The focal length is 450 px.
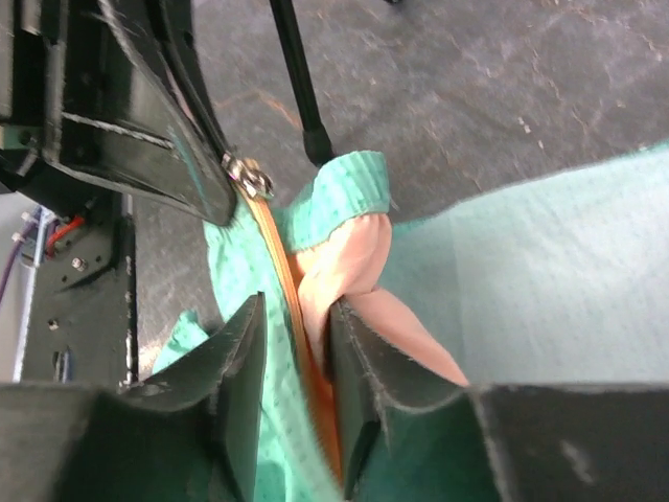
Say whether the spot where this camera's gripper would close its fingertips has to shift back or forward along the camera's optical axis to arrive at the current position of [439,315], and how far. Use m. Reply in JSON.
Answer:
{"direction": "forward", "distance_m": 0.083}

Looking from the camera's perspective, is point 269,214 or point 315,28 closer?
point 269,214

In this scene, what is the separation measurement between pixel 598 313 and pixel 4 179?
40.3cm

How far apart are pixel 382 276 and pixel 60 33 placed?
18.2cm

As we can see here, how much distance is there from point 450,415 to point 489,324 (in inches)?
7.56

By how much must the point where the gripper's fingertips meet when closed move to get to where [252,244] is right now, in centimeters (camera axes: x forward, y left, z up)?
(1.8, 1.8, 2.0)

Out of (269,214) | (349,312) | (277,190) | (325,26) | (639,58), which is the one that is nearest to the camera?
(349,312)

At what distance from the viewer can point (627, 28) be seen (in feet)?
0.877

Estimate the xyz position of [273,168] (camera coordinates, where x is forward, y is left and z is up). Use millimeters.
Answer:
(338, 47, 62)

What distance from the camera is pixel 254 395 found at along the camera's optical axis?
0.357ft

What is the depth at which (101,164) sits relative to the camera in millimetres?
187

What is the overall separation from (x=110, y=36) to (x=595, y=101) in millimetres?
244

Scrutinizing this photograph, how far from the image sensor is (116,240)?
1.216ft

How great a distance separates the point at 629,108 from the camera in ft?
0.805

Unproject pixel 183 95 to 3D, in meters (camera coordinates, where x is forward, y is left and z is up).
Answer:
(0.172, 0.059, 0.060)

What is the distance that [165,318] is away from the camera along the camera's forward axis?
31.5cm

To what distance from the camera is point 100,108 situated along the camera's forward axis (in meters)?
0.181

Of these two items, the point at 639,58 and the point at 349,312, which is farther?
the point at 639,58

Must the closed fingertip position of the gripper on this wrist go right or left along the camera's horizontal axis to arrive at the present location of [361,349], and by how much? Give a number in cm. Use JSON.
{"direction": "right", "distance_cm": 1.8}

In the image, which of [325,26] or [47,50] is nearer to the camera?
[47,50]

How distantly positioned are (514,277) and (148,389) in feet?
0.638

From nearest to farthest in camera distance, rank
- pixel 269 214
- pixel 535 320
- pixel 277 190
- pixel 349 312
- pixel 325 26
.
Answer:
pixel 349 312
pixel 269 214
pixel 535 320
pixel 277 190
pixel 325 26

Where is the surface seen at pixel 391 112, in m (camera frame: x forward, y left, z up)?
(0.314, -0.038, 0.095)

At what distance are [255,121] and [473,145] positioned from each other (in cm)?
18.4

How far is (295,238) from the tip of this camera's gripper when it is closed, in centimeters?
2.3

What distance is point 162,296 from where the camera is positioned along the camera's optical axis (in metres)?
0.327

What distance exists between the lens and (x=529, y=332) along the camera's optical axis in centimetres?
21.3
